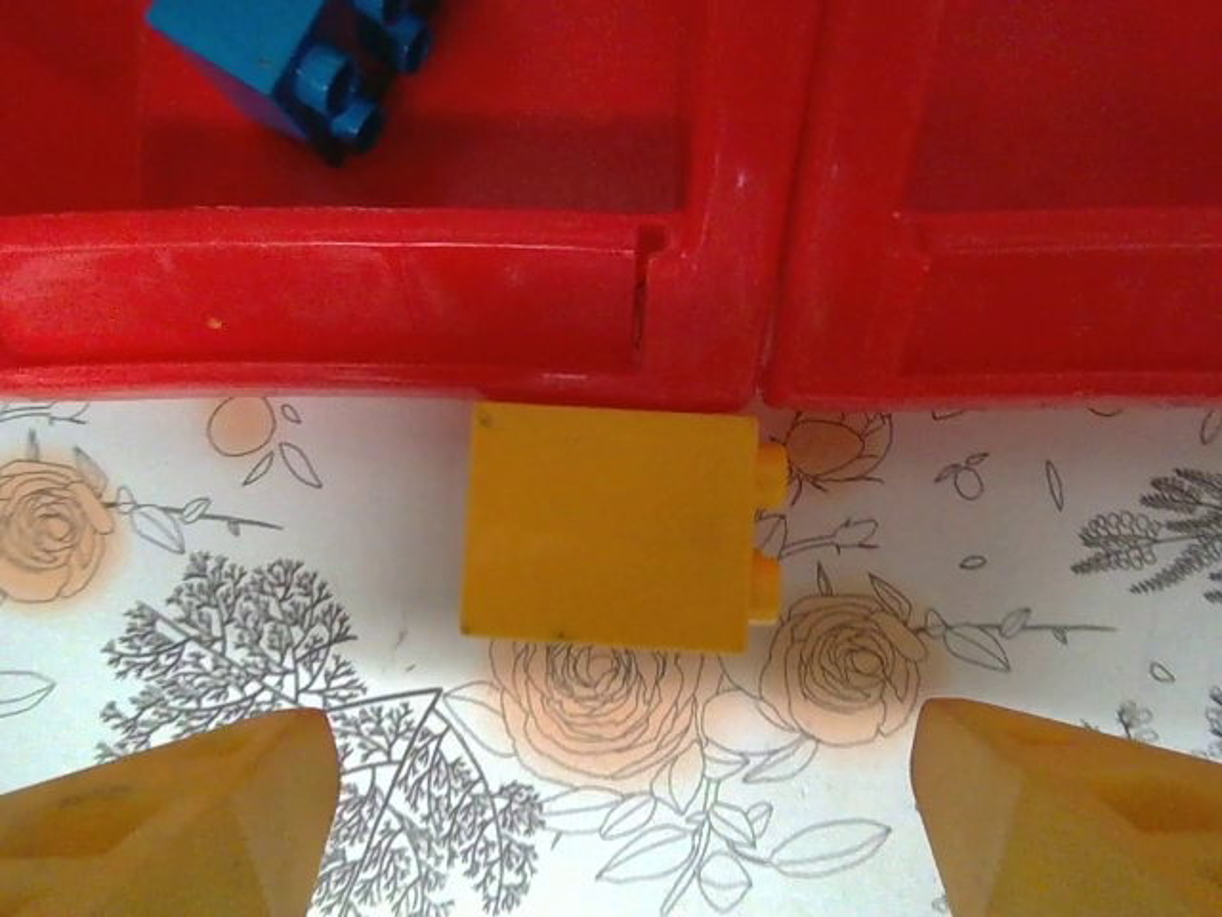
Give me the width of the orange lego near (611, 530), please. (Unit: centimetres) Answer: 3.8 centimetres or so.
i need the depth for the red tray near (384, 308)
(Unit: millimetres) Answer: Close to 95 millimetres.
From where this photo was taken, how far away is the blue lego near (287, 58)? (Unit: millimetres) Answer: About 101 millimetres from the camera.
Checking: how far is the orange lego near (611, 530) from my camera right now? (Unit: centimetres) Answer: 9.8 centimetres from the camera.
